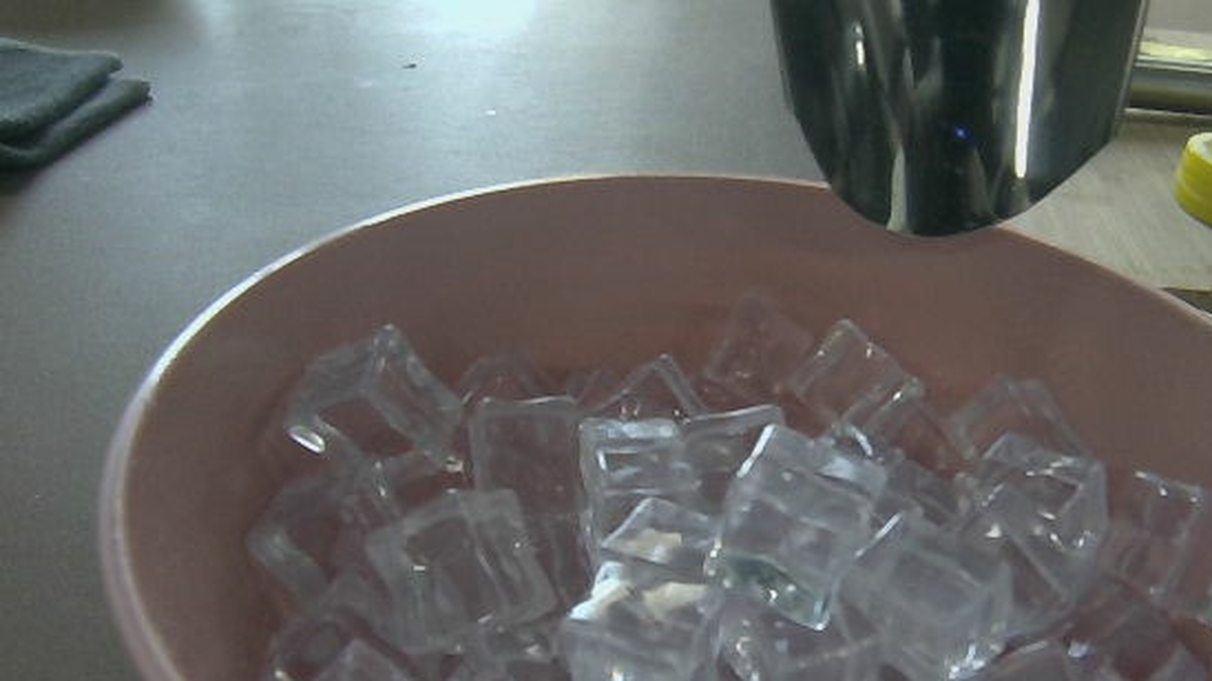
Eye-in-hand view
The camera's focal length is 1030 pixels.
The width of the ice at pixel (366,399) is 31 mm.
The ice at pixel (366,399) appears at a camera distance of 196 mm.
